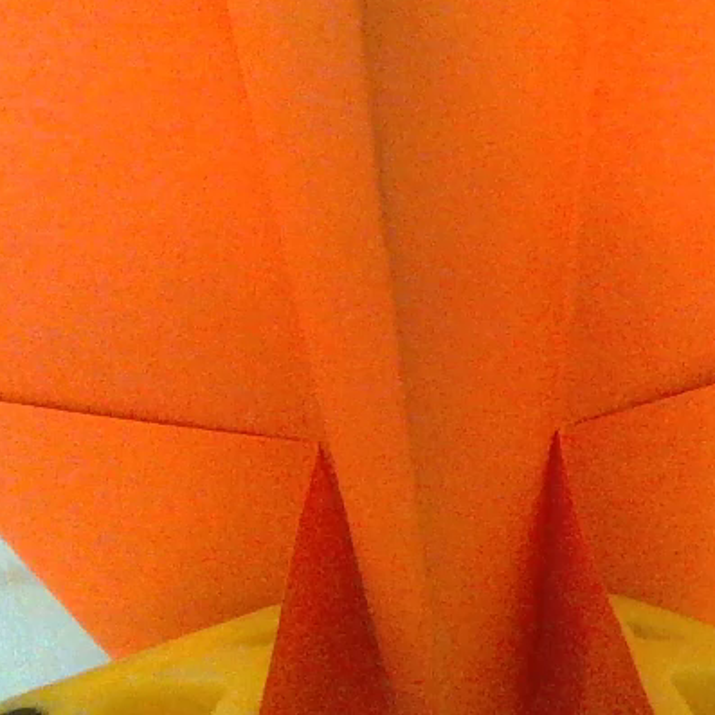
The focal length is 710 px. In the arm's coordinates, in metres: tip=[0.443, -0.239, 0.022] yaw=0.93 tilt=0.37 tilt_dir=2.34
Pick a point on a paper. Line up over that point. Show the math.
Paper: at (606, 269)
Where the gripper would land: (452, 631)
Gap right in the picture ≈ 0.020 m
Gap up in the picture ≈ 0.047 m
Picture right, in the arm's axes = (cos(yaw), sin(yaw)) = (cos(0.93), sin(0.93)) = (0.598, 0.802)
Picture up, in the arm's axes = (-sin(yaw), cos(yaw)) = (-0.802, 0.598)
Move = gap right × picture right + gap up × picture up = 0.020 × (0.598, 0.802) + 0.047 × (-0.802, 0.598) = (-0.026, 0.044) m
Target = tip + move = (0.443, -0.239) + (-0.026, 0.044) = (0.417, -0.195) m
Length of the move = √((-0.026)² + 0.044²) = 0.051 m
Already lined up (within 0.02 m)? 0.051 ≥ 0.02, so no
